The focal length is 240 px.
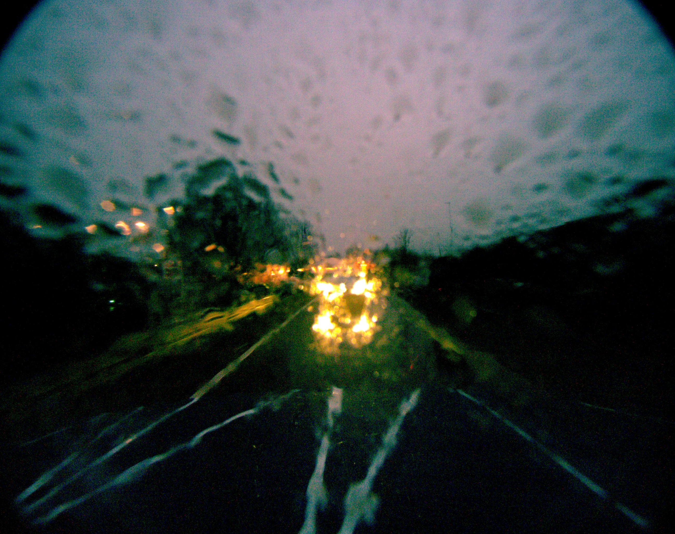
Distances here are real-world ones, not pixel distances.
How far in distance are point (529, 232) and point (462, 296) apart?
41.5 ft

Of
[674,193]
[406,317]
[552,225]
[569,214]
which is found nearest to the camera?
[406,317]

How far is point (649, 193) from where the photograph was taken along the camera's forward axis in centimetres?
3512

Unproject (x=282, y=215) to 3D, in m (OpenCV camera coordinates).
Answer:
(-2.96, -2.85, 12.57)

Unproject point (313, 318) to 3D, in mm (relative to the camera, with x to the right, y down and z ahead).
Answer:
(-854, 1664, 8119)

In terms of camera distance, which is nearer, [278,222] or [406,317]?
[406,317]

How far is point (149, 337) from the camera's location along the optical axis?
10.2 feet

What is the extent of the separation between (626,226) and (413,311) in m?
9.55

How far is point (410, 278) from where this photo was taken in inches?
583

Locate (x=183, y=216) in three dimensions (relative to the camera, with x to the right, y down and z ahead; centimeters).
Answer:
(-607, -209, 925)

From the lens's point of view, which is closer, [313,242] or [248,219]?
[248,219]

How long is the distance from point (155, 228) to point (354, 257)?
38137 millimetres

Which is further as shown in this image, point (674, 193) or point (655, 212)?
point (674, 193)

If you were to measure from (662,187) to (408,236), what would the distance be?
51476 mm

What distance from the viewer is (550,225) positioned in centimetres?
1312

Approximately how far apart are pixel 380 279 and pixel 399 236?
41962 millimetres

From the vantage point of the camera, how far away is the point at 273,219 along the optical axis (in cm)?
1085

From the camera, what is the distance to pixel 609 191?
40.7 meters

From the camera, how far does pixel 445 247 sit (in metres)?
52.7

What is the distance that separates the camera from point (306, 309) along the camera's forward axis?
32.3ft

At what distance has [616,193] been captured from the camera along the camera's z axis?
40403mm

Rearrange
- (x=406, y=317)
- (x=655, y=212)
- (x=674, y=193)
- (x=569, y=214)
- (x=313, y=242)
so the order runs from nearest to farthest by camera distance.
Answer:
(x=406, y=317), (x=655, y=212), (x=569, y=214), (x=313, y=242), (x=674, y=193)

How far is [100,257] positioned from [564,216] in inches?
689
